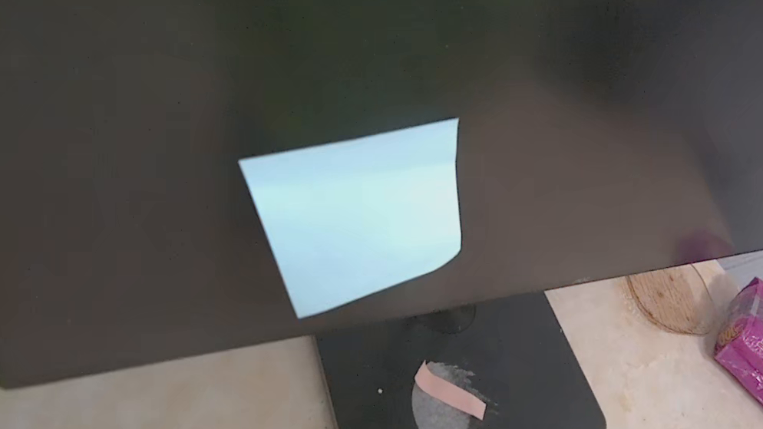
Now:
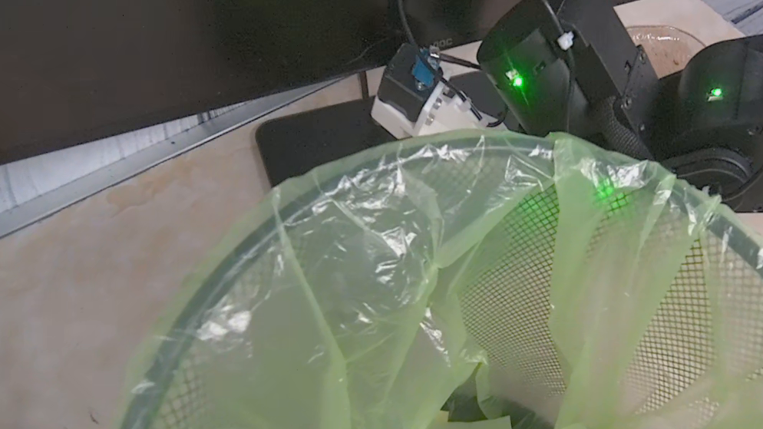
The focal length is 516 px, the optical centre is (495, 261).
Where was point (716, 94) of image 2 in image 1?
moved
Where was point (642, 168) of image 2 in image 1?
moved
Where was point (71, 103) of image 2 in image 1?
[247, 300]
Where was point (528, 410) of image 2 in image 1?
out of view
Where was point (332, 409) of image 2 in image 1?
out of view
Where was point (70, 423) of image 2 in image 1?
out of view
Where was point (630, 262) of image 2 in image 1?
out of view
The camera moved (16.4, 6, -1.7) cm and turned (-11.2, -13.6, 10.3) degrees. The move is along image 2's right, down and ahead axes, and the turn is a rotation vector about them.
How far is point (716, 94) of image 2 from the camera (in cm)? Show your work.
In image 1: it moved, so can't triangulate
Depth by eye ≈ 24.4 cm
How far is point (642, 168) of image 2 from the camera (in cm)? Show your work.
In image 1: it moved, so can't triangulate
Depth by eye ≈ 19.4 cm
